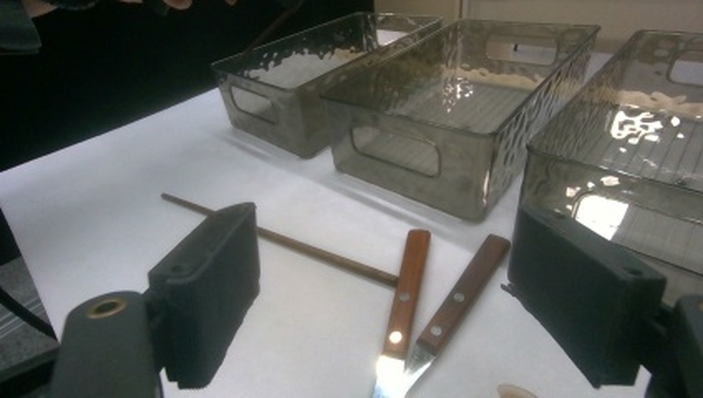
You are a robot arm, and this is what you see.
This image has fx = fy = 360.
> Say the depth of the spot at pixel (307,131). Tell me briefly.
That's 35.7cm.
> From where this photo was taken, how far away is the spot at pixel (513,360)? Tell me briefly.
It's roughly 18.9cm from the lens.
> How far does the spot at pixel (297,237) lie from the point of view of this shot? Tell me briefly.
Around 28.4cm.
